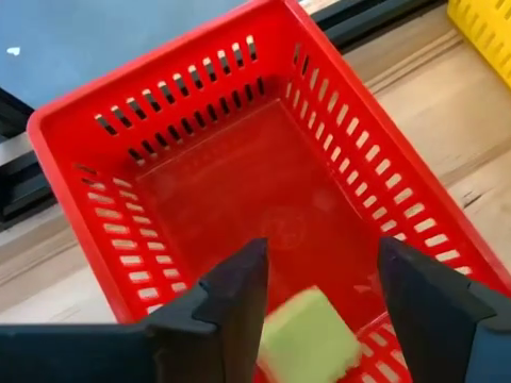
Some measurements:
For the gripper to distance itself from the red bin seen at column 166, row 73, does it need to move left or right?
right

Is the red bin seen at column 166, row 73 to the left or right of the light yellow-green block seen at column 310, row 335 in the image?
left

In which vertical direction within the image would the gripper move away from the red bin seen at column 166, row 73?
down

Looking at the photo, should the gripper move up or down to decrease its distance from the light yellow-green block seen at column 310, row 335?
down

